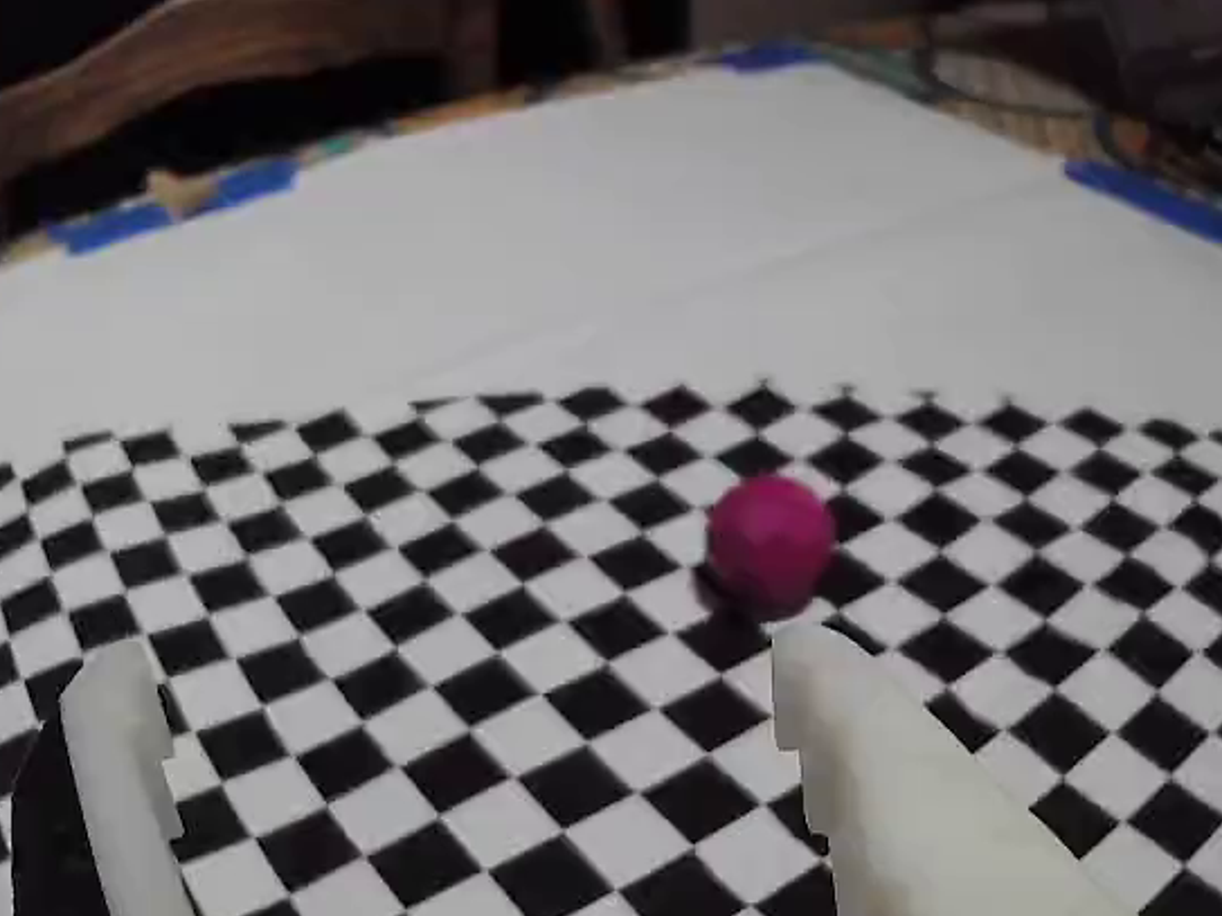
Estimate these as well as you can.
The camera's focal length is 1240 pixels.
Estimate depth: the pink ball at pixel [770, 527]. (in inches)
around 12.1 inches
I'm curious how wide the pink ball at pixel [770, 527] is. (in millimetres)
around 32 millimetres
